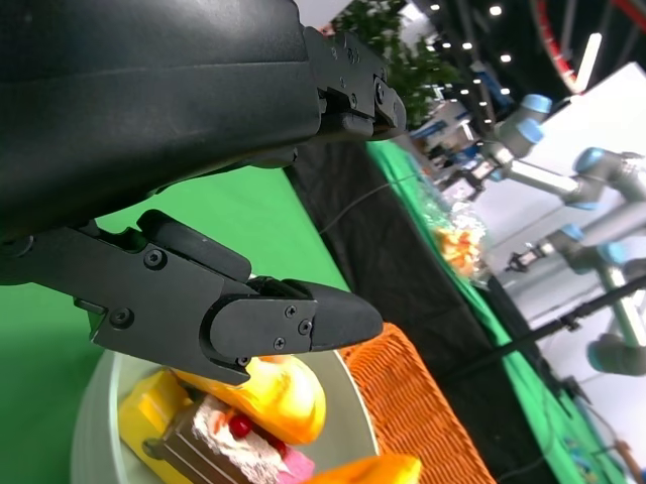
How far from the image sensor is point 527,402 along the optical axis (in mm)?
894

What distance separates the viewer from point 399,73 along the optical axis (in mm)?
3676

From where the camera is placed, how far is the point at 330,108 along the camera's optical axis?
0.141 m

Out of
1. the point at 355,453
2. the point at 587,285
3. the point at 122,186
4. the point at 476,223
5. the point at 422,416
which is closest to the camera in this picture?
the point at 122,186

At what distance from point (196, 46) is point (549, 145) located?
2061mm

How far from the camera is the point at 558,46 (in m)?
4.554

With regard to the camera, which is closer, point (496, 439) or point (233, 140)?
point (233, 140)

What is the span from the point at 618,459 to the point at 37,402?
1.535m

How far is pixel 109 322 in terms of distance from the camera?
0.089 m

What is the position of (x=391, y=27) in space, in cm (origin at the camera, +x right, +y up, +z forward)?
(55.7, 196.5, 357.6)

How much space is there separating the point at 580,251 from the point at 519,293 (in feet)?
1.318

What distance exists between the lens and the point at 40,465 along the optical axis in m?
0.203

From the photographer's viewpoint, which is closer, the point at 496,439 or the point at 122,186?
the point at 122,186

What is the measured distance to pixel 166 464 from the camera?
23.3 cm

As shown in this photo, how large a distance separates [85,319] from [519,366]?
101.6 cm

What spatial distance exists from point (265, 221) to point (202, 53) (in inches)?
18.99

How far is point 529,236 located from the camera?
1964 millimetres

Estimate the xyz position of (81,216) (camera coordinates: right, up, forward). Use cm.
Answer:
(-4.5, 0.5, 7.0)

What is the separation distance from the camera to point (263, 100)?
85 millimetres

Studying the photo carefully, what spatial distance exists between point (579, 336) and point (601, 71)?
3.913 metres

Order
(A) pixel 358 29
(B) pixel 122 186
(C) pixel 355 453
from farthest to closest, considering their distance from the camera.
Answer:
(A) pixel 358 29
(C) pixel 355 453
(B) pixel 122 186

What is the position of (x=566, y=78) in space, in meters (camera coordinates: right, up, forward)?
(2.772, 1.934, 4.573)

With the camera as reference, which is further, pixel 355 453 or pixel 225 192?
pixel 225 192
